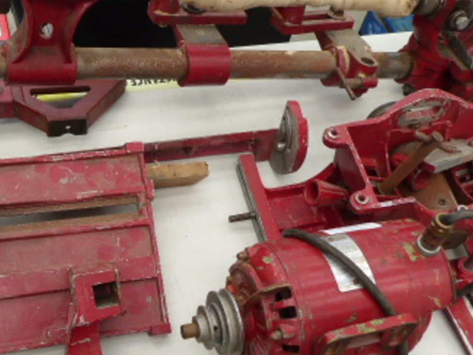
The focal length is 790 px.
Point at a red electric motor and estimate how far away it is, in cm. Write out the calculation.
Position in the image: (329, 309)
Endpoints: (183, 337), (452, 283)
Size in the image = sqrt((452 - 183)**2 + (337 - 283)**2) = 274 px
Actual size ~ 31.7 cm
Distance = focal length * actual size / size in the image = 790 * 31.7 / 274 = 91.4 cm
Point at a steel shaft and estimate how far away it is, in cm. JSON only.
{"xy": [88, 63], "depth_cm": 103.8}
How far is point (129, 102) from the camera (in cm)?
119.4
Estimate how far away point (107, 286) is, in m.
0.951
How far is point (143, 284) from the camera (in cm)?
100.2
